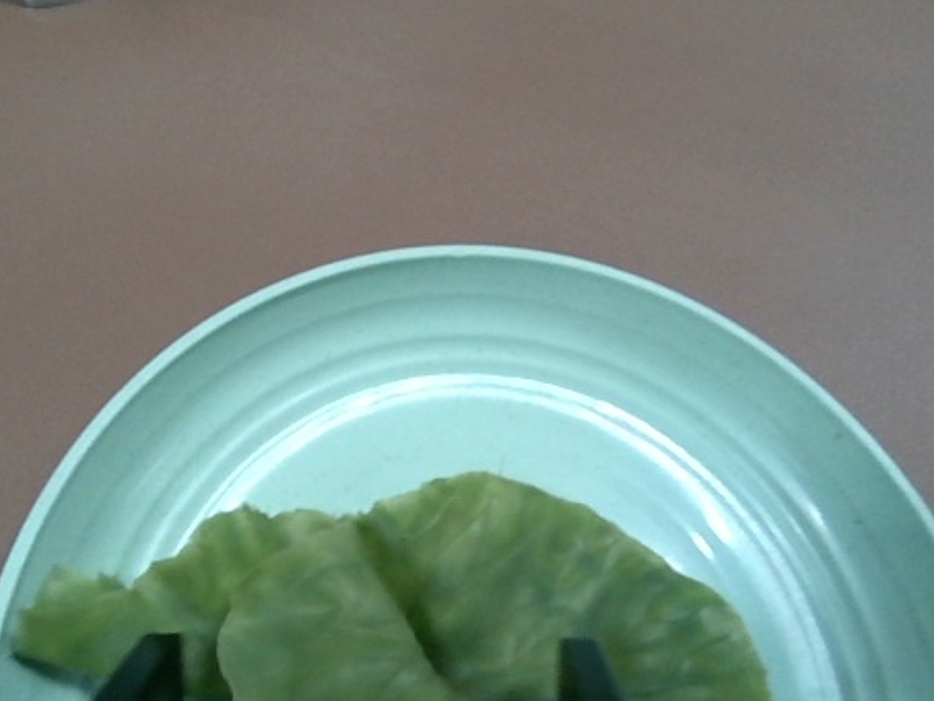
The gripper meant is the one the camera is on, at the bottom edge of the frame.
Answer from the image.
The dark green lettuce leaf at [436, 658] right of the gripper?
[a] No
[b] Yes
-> b
